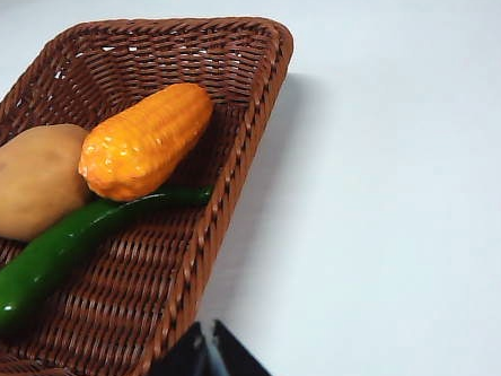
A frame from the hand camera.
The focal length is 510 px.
[request] Edge to edge, how wide is the bumpy orange-yellow corn? [centimetres] Leave out the unit.
[reply] 4.7
[request] I want to know how far the bumpy orange-yellow corn is from the camera. [centimetres] Leave out the unit.
[reply] 28.3
[request] Give the depth of the potato relative to the camera. [centimetres] Leave out the unit.
[reply] 29.8
